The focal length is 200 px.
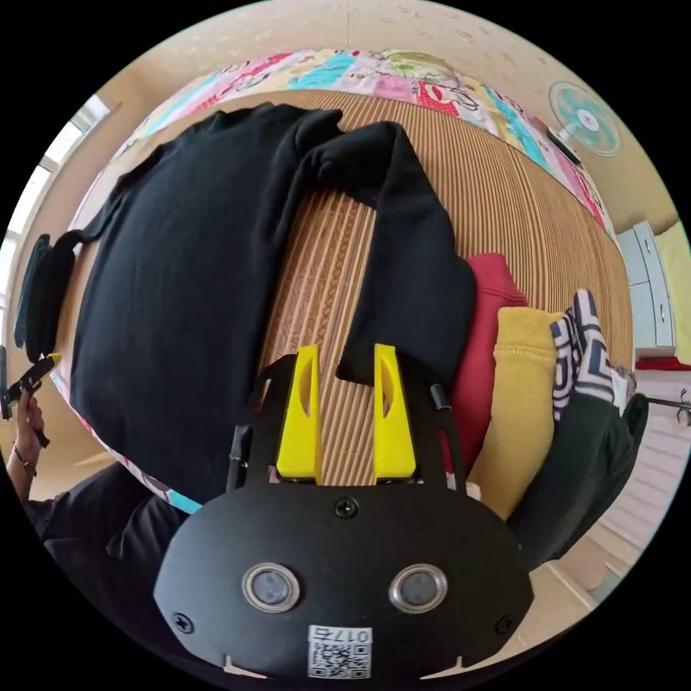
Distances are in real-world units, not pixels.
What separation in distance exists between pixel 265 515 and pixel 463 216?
38.6cm

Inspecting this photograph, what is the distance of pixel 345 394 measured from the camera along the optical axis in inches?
9.33

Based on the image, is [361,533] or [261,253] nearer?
[361,533]

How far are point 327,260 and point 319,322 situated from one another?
8.2 centimetres

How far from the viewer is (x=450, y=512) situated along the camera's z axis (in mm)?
42

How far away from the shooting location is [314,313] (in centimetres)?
23.7

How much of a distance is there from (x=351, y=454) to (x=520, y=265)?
1.204 feet

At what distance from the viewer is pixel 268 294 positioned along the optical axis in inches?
8.84

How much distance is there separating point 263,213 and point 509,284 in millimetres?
313

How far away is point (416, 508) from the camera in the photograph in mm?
44

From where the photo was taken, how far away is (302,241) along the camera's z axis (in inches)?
9.38

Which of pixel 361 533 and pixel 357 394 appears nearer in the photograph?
pixel 361 533

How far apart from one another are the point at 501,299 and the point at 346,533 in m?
0.231

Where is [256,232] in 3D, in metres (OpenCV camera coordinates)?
(-0.117, -0.155, 0.220)

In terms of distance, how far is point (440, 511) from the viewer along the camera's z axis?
0.042m

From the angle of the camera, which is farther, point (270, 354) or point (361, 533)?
point (270, 354)

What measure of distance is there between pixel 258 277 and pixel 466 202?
0.344 meters

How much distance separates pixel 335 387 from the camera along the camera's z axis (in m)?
0.236

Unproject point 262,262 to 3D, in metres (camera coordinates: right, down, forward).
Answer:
(-0.104, -0.111, 0.222)

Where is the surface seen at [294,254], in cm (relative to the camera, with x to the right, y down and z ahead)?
(-6.8, -12.6, 23.7)

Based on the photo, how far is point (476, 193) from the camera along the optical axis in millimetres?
244
